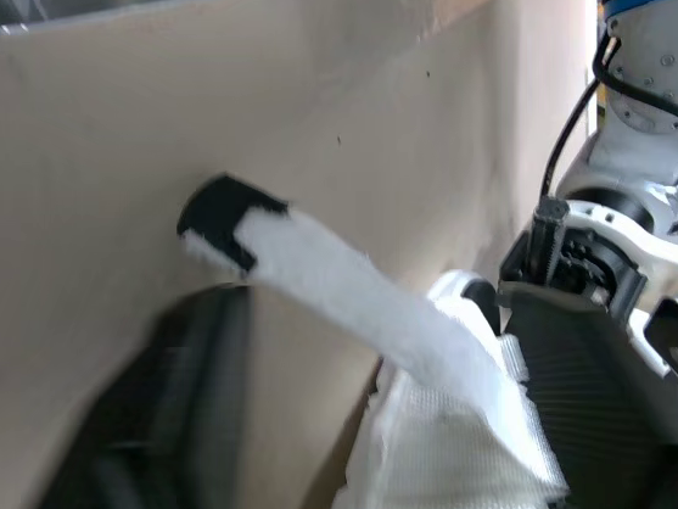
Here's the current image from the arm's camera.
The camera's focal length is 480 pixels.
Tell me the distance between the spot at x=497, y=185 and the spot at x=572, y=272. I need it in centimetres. About 7.3 centimetres.
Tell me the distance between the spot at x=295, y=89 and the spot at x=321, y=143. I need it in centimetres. About 1.8 centimetres.
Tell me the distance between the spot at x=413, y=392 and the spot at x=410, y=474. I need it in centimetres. About 2.4 centimetres.
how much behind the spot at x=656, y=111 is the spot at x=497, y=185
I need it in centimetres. About 4.1 centimetres.
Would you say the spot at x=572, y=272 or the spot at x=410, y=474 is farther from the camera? The spot at x=572, y=272.
